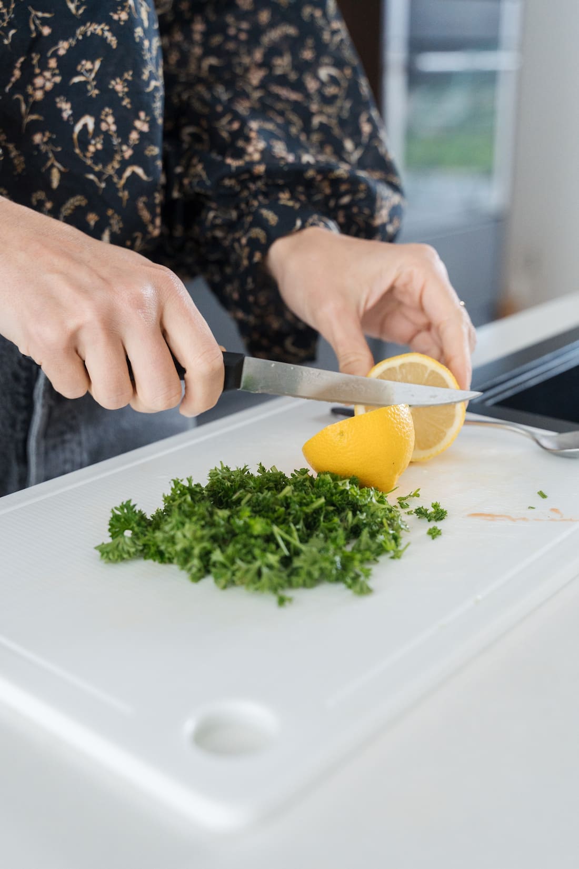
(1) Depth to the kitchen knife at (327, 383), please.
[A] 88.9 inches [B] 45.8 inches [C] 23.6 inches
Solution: [C] 23.6 inches
